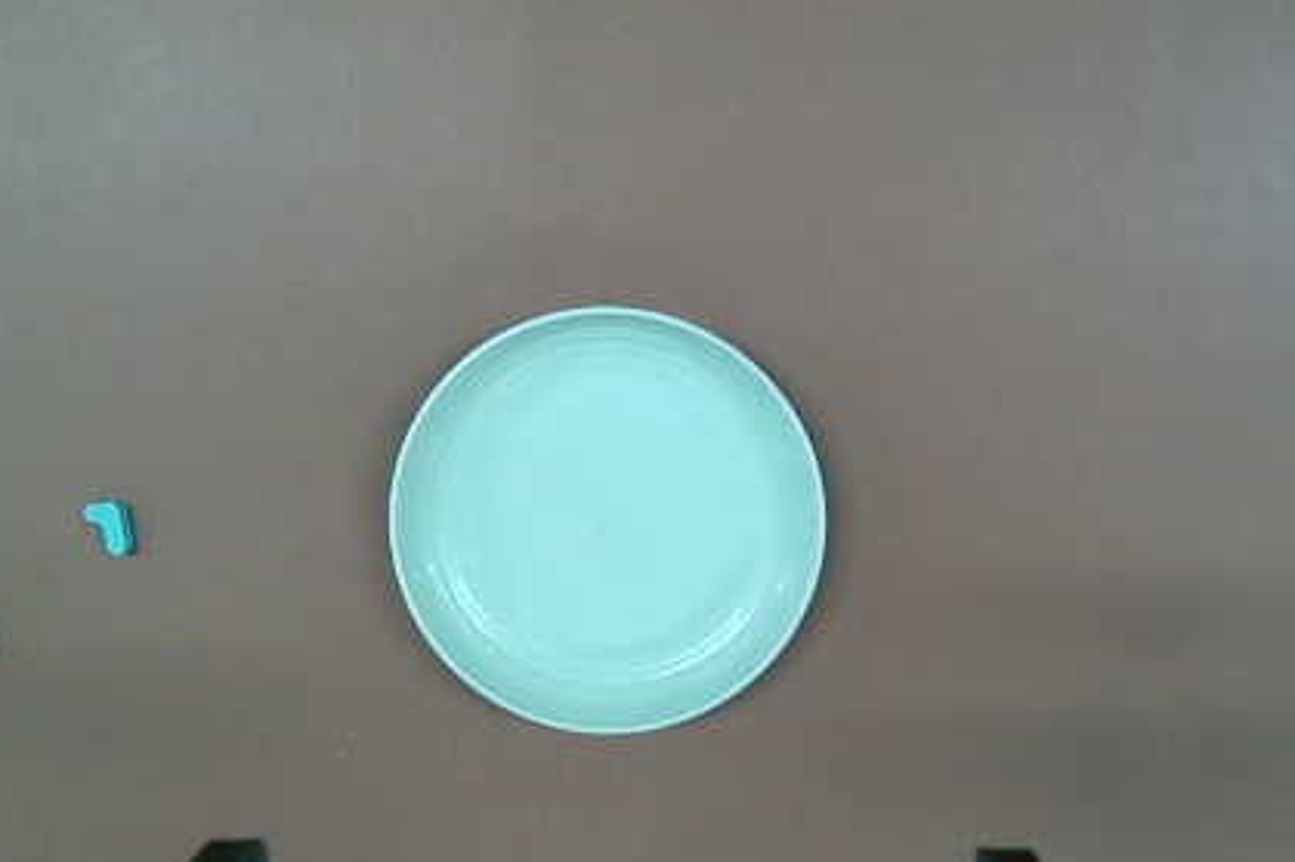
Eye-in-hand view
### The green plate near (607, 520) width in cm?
20.0 cm wide.

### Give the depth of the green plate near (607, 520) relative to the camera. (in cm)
56.5 cm, roughly.

